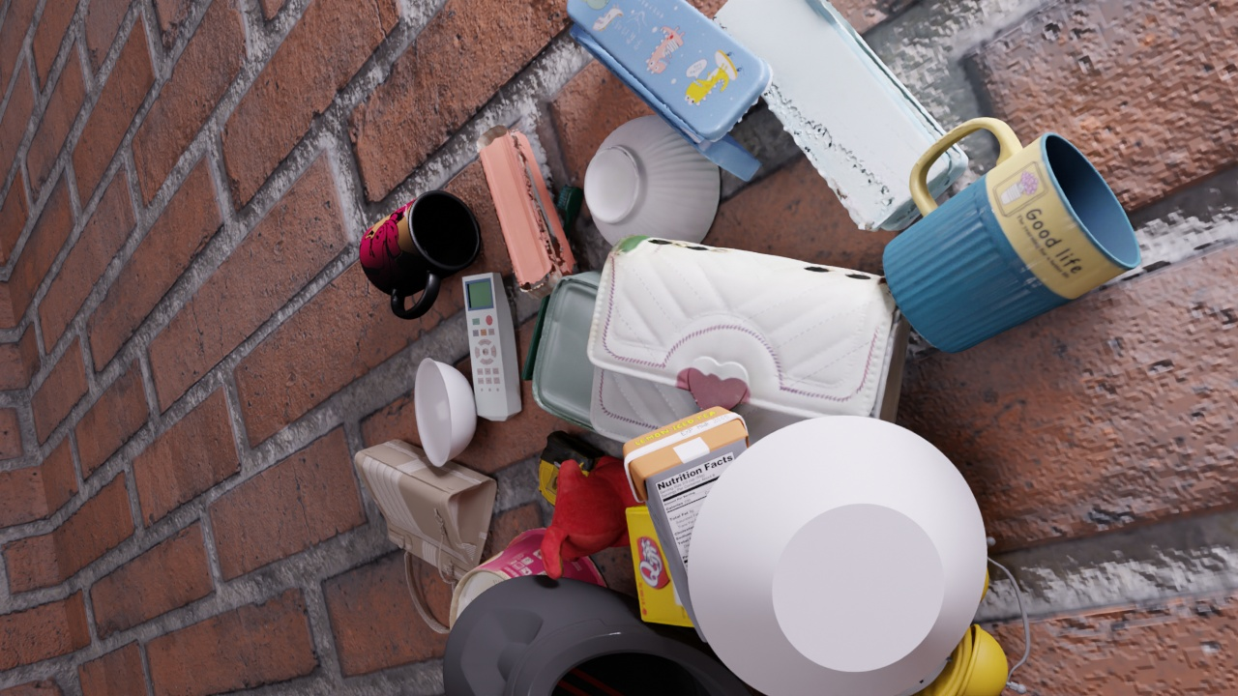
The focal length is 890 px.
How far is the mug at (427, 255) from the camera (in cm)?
88.7
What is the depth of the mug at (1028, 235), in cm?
49.7
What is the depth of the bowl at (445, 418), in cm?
90.5
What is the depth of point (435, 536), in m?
0.93
